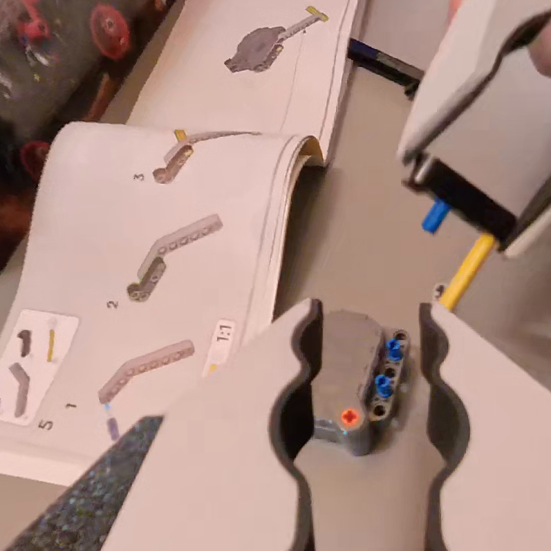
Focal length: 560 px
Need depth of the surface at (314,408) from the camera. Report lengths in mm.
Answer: 198 millimetres
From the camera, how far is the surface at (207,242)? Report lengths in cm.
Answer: 26.5 centimetres
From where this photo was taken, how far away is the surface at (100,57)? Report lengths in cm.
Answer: 37.8 centimetres
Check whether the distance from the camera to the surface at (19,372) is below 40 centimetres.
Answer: yes
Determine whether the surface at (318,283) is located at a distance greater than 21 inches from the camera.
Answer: no
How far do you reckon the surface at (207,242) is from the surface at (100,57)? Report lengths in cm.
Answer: 17.2 centimetres
